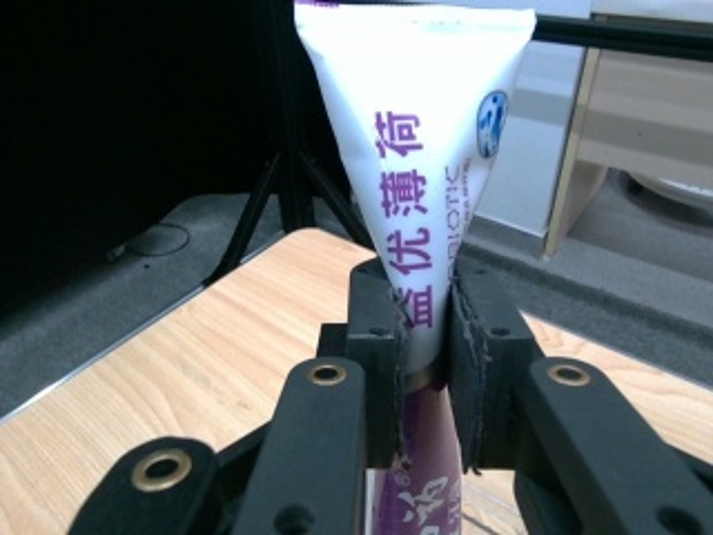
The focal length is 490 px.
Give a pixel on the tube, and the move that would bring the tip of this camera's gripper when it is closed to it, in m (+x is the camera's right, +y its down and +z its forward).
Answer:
[417, 157], offset (-0.003, -0.024, -0.033)

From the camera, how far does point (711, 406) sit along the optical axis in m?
0.333

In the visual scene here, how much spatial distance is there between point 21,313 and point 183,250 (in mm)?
478

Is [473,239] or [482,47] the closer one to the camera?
[482,47]

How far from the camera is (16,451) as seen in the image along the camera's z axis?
0.340 meters

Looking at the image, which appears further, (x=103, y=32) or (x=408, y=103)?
(x=103, y=32)

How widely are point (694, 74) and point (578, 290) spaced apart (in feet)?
1.928

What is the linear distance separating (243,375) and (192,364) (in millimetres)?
46

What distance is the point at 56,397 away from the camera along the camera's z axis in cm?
37.6

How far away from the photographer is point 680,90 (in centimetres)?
102.7

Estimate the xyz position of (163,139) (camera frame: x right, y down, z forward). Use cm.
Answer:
(-57.9, -38.6, 148.1)

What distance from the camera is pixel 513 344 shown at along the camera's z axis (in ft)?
0.241

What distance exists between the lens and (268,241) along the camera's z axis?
5.483ft

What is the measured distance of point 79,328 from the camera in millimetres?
1352

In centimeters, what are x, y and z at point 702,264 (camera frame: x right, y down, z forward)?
(101.2, -0.9, 136.3)

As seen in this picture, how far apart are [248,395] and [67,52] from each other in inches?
46.87

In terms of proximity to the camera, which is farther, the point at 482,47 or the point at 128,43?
the point at 128,43

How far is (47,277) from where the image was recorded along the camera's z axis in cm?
138.4
